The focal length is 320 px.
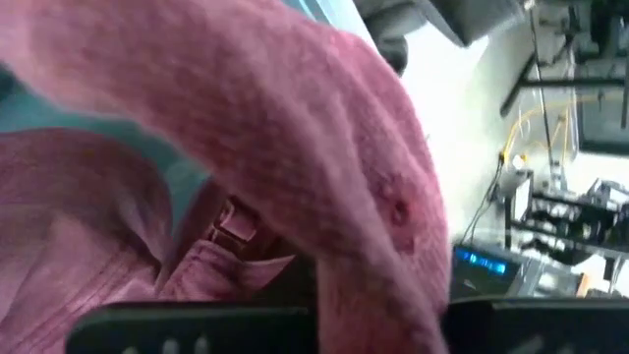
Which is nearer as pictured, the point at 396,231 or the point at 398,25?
the point at 396,231

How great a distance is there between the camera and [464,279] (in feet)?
7.668

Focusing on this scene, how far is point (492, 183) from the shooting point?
110.13 inches

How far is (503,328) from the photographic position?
36 mm

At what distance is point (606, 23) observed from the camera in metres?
2.644

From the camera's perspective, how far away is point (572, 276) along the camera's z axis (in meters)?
2.305

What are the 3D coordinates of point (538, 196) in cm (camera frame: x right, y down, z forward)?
(219.7, 18.6, 323.1)

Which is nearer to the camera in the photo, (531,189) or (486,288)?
(486,288)

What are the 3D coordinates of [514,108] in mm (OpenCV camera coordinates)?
(1679, -601, 2773)

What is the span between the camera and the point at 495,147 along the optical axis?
2.701 meters

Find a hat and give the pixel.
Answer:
[296, 147]

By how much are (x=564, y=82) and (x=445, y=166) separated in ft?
4.276

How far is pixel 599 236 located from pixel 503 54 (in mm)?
1678

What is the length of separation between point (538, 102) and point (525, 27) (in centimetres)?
80.4

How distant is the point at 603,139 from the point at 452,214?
275.8cm

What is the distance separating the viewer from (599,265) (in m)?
2.609

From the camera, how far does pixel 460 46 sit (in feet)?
0.735

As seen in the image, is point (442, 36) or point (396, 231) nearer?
point (396, 231)
